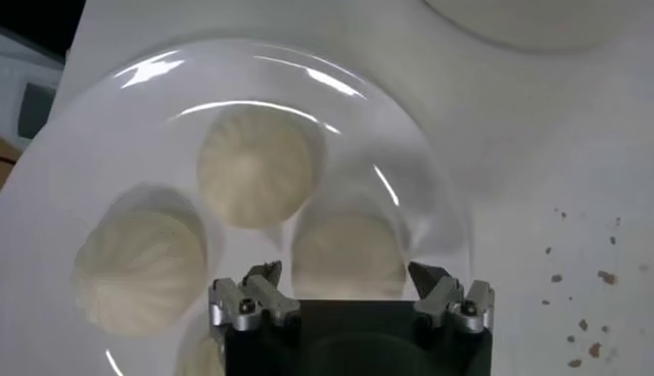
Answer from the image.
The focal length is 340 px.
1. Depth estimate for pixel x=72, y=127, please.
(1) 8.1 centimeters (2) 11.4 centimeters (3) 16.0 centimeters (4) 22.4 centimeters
4
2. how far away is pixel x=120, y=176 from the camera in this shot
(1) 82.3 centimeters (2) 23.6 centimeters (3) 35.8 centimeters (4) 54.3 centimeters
2
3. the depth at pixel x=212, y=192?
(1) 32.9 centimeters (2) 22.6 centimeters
2
